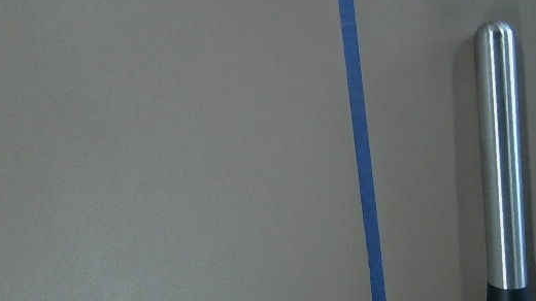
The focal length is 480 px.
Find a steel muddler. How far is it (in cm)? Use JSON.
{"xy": [505, 188], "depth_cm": 31.0}
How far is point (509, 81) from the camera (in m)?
0.304
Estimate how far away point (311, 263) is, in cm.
33.7
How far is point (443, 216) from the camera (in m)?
0.333
